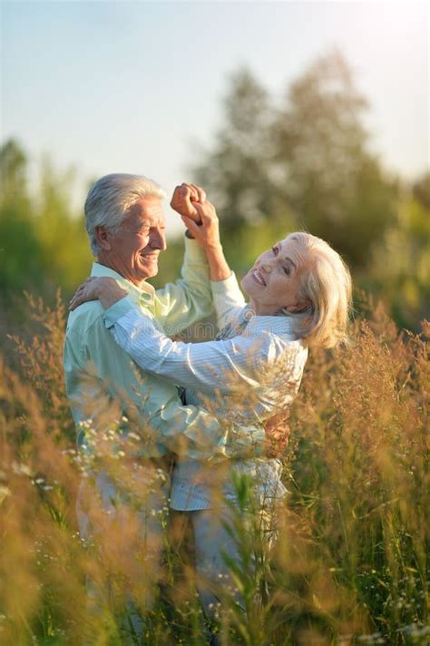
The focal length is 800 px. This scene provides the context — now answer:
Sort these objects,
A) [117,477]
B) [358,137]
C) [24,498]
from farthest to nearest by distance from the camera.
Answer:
[358,137] → [24,498] → [117,477]

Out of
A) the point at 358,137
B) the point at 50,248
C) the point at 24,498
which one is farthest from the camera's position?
the point at 358,137

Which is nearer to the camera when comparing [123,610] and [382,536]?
[123,610]

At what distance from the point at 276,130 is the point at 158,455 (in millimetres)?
27396

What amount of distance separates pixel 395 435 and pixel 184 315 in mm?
1524

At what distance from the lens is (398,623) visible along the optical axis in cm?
255

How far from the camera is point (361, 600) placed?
8.14 feet

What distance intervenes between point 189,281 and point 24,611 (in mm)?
1843

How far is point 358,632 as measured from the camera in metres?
2.59

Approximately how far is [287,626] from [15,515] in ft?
4.05

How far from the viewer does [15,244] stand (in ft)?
37.6

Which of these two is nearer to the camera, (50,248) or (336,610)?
(336,610)

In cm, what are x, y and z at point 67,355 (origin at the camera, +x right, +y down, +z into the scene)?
(-61, 13, 331)

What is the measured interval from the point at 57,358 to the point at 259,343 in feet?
4.95

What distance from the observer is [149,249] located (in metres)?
3.51

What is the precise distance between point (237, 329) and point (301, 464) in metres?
0.81

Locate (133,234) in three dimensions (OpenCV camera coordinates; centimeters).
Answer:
(-35, -38, 342)

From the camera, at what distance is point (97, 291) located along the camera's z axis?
3145 millimetres

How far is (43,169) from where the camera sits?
11.6 metres

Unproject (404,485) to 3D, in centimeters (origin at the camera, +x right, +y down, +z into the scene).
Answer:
(64, 55, 269)

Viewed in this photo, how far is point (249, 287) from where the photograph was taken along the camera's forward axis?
3240 millimetres

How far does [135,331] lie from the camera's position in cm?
295
